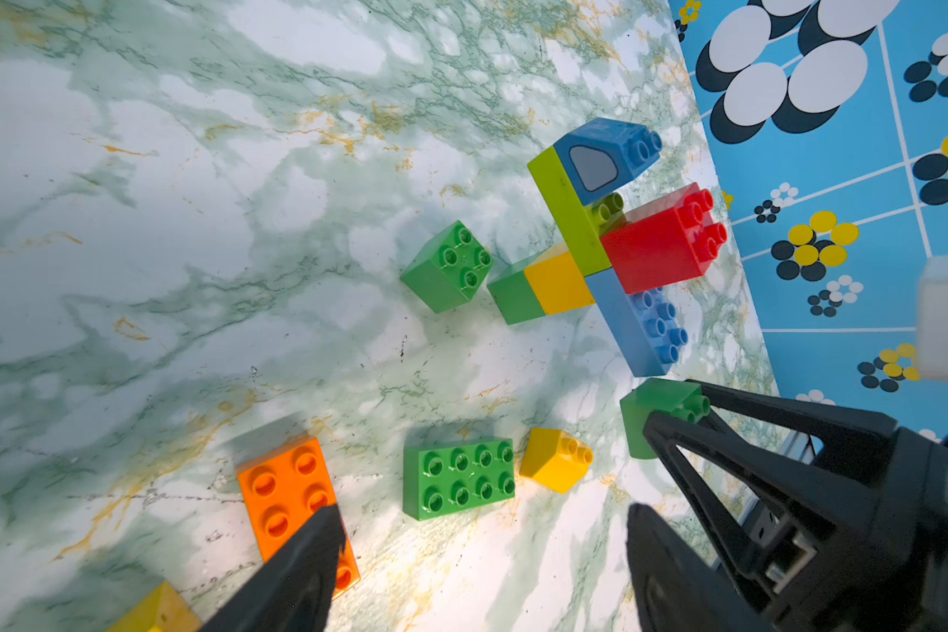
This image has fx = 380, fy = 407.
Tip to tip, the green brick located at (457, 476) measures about 2.5in.
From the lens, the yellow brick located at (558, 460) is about 9.4in away.
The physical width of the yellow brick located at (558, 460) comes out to 1.6in.
